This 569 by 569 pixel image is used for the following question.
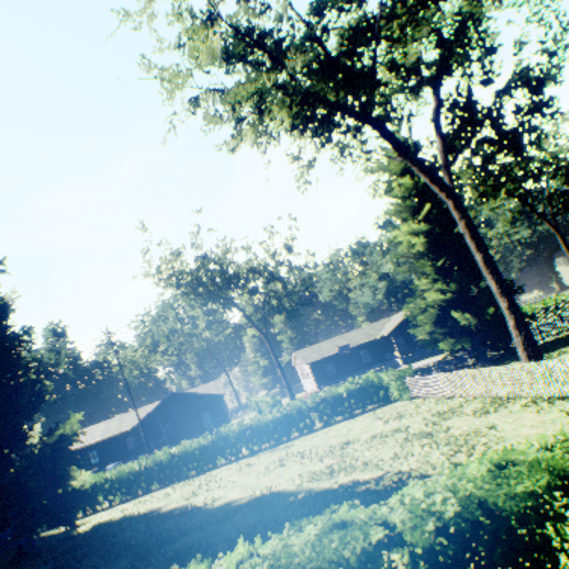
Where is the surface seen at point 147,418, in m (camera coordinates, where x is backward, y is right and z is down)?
(-52.76, -15.83, 15.57)

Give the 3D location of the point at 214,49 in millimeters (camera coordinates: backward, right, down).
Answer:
(-22836, -3247, -10008)

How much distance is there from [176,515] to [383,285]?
66733mm

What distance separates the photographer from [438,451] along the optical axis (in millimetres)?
15213

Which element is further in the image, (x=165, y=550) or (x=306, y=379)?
(x=306, y=379)

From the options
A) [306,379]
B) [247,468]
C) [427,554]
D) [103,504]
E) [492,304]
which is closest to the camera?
[427,554]

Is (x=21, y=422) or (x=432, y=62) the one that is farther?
(x=432, y=62)

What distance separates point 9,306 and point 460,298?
26.6 metres

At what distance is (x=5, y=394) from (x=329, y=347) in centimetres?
5061

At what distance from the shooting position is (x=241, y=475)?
22.6 metres

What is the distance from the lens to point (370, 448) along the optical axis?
19042mm

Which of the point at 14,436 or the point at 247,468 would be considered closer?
the point at 14,436

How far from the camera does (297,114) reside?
23.1 meters

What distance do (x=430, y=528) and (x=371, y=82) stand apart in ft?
59.8

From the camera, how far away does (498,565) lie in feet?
19.4

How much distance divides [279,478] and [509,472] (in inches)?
561

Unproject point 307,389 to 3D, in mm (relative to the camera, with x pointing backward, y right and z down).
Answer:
(-71925, 3336, 16098)

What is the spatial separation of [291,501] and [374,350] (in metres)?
52.9

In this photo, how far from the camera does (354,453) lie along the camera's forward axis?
19133 millimetres

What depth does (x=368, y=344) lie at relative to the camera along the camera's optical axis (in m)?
66.6

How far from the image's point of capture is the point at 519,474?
20.5 feet

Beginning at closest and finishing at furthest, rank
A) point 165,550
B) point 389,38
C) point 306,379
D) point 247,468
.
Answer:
point 165,550 → point 389,38 → point 247,468 → point 306,379

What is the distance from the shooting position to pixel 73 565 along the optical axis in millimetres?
15718
